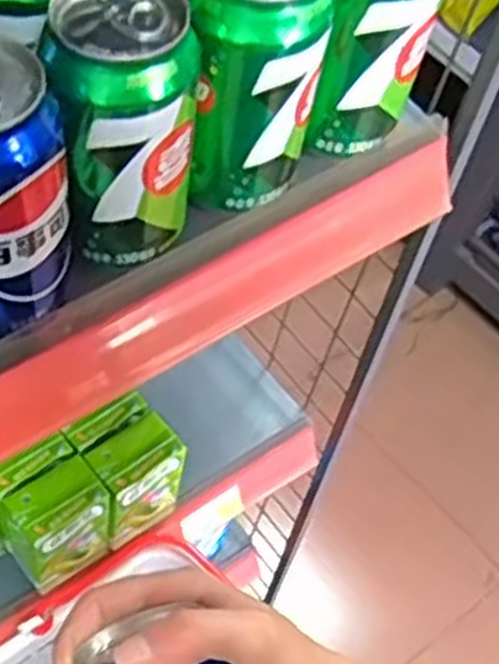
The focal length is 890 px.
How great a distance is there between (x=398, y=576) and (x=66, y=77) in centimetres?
130.7

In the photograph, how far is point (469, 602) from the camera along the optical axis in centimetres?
149.7

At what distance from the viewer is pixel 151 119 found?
1.211 feet

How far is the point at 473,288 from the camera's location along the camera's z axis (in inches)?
69.28

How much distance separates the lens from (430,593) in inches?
59.44

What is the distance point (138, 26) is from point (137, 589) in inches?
8.45

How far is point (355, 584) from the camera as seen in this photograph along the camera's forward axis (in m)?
1.52

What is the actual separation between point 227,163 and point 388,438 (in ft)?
4.73

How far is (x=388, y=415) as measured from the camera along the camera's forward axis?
183.1 centimetres

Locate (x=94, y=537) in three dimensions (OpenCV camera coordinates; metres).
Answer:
(-0.116, 0.154, 0.647)

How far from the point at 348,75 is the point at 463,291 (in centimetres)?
137.1

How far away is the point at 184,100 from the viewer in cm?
37.5

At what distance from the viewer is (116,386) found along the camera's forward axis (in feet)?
1.85

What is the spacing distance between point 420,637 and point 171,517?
0.96m

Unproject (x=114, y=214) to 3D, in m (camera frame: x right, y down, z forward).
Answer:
(-0.060, -0.050, 0.399)

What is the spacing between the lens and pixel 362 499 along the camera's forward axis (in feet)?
4.97

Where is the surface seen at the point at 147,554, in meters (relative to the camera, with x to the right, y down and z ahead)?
(-0.081, 0.177, 0.688)
